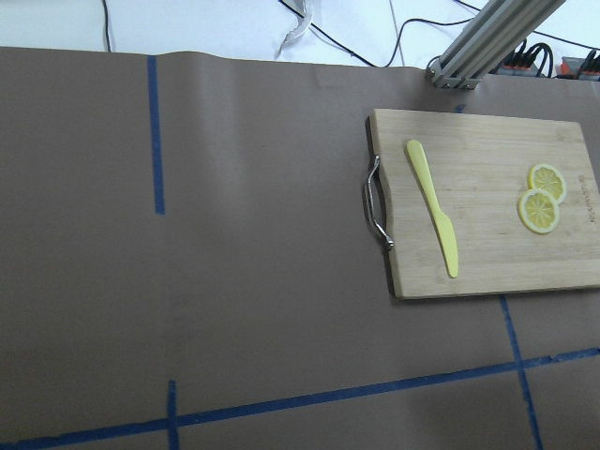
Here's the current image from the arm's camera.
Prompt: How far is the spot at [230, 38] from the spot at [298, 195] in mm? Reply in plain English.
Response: Roughly 296mm.

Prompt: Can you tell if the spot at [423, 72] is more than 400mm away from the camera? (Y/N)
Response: Y

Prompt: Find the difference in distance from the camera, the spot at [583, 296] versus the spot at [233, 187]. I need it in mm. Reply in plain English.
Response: It's 78mm farther away.

